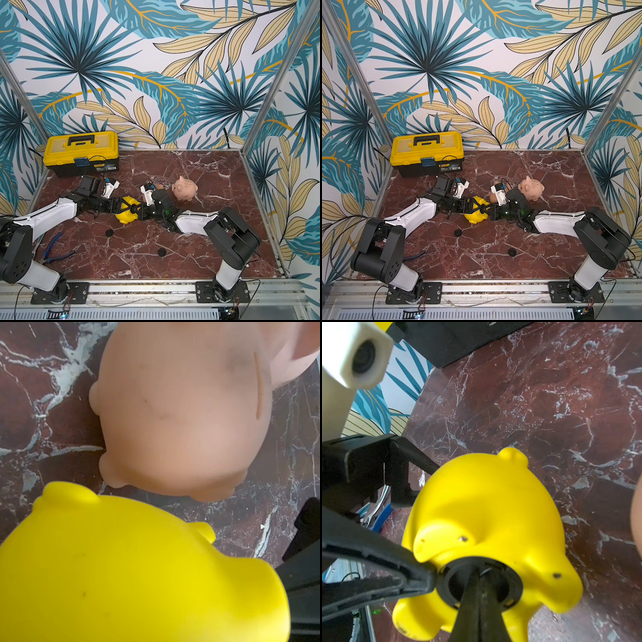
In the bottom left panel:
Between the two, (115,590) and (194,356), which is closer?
(115,590)

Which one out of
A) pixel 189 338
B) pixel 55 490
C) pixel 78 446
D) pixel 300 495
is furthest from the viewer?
pixel 300 495

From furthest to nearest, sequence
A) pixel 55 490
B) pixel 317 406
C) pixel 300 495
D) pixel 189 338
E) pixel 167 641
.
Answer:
pixel 317 406 > pixel 300 495 > pixel 189 338 > pixel 55 490 > pixel 167 641

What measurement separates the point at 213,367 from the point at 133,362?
0.132ft

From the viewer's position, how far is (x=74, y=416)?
19.3 cm

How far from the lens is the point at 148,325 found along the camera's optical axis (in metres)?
0.152

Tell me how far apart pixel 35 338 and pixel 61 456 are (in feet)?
0.248

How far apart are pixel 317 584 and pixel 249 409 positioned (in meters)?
0.082

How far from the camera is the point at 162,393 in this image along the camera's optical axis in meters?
0.146

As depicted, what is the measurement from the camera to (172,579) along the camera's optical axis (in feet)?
0.247

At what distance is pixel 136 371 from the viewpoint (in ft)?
0.495

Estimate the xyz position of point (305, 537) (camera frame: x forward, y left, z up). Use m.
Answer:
(0.169, -0.077, -0.030)

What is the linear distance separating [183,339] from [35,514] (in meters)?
0.107

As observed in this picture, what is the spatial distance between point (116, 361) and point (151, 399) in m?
0.034

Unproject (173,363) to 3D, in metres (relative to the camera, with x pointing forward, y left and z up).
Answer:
(0.145, -0.005, 0.054)

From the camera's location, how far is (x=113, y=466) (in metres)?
0.190

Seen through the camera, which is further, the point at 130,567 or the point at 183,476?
the point at 183,476

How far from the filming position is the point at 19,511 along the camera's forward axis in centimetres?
15.2

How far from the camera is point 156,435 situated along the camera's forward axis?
151 millimetres

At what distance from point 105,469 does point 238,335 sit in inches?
4.15

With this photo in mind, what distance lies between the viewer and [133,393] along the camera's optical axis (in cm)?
15.2

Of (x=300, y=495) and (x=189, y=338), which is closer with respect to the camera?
(x=189, y=338)

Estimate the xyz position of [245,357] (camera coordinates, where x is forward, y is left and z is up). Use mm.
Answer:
(155, -39, 57)
